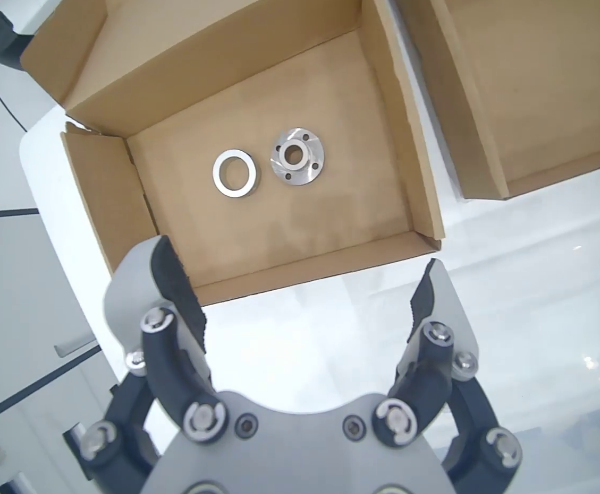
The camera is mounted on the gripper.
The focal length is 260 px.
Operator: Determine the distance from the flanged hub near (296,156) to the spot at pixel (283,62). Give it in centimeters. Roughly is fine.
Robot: 10cm.
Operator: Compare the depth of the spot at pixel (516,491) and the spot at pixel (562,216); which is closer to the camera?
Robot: The spot at pixel (562,216).
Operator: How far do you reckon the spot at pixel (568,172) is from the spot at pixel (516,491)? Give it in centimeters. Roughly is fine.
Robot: 39cm.
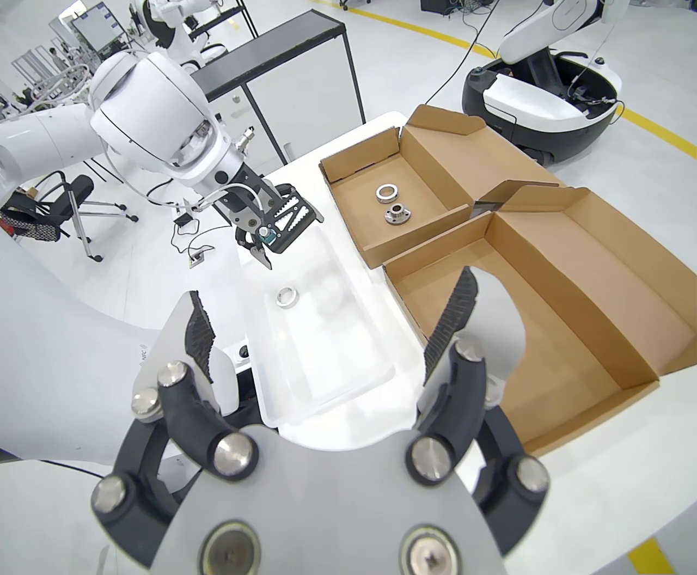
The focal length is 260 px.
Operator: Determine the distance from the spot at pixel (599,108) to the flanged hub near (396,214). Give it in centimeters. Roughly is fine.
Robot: 147cm.
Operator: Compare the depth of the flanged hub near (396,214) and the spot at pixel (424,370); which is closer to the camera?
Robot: The spot at pixel (424,370).
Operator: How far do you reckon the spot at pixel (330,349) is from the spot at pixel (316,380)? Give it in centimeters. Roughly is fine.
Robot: 6cm.
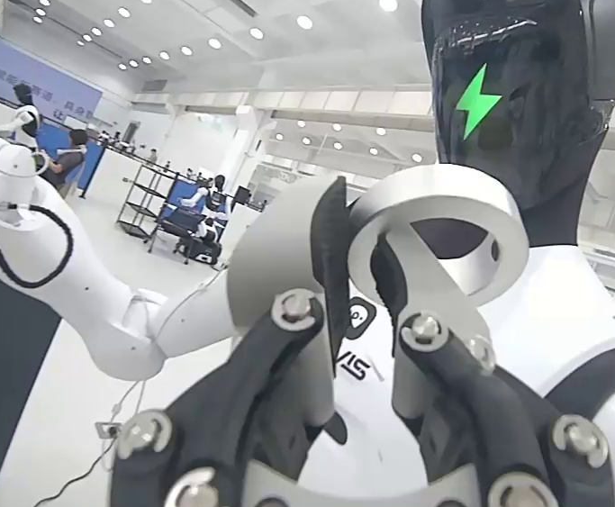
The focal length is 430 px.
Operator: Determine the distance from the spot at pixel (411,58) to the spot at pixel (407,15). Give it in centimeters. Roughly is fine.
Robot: 94cm.
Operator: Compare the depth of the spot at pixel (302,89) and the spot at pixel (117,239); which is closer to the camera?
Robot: The spot at pixel (117,239).
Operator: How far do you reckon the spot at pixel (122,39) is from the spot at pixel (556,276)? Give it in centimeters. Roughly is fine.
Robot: 946cm.
